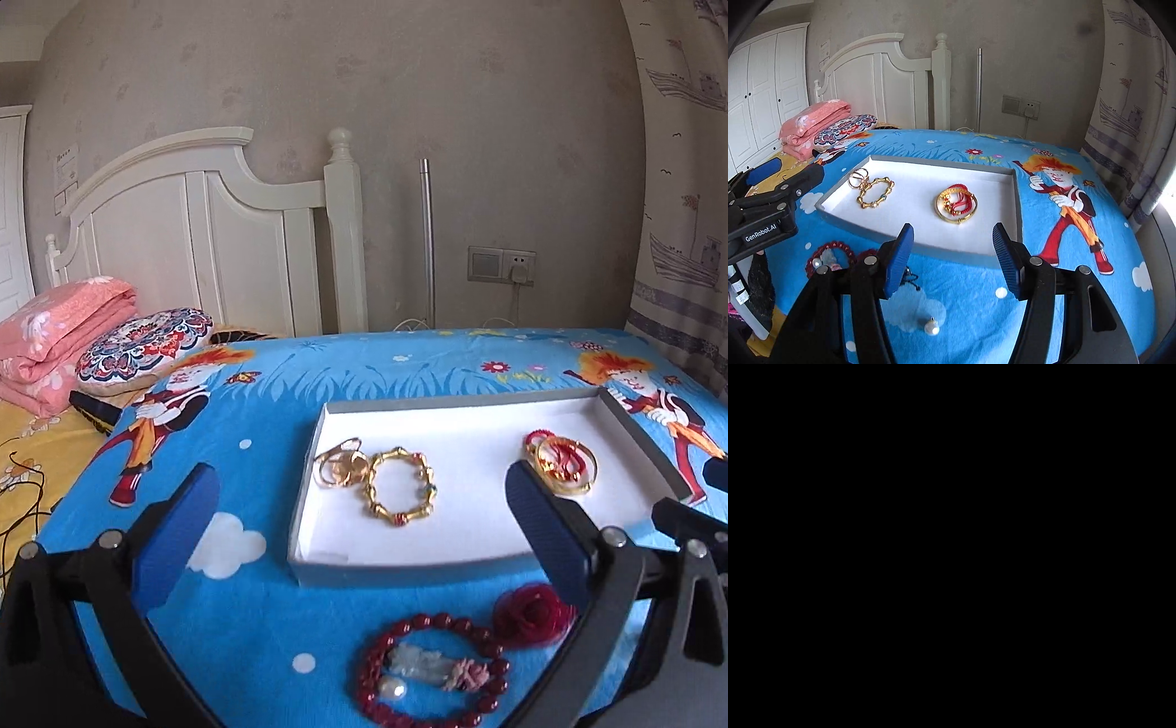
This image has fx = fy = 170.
The range from the camera to the point at x=973, y=138 is 19 inches.
Going straight from the shallow white tray at x=1016, y=202 to the pearl pendant at x=932, y=328 covers 7 inches.
The pearl pendant at x=932, y=328 sits 4 inches from the camera.
Out of the point at x=990, y=150 and the shallow white tray at x=1016, y=202, closest to the camera is the shallow white tray at x=1016, y=202.
